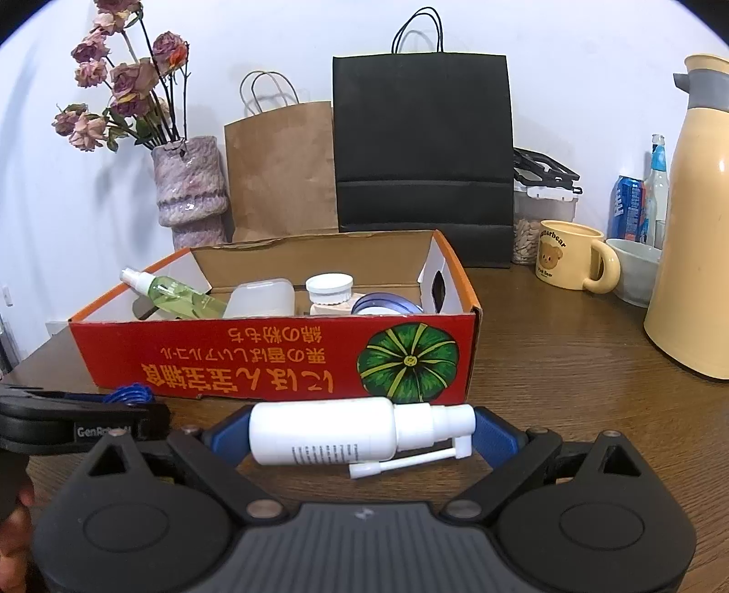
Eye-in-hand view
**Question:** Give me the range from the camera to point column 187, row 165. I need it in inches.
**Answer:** Depth: 18.1 in.

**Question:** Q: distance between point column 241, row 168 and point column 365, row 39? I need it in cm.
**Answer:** Straight line: 32.3 cm.

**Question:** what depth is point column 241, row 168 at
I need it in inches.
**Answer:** I'd say 20.6 in.

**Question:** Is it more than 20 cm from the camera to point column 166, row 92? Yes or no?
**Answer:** Yes.

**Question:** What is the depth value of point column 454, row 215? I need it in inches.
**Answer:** That's 17.9 in.

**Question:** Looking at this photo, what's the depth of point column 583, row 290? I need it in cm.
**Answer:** That's 38.7 cm.

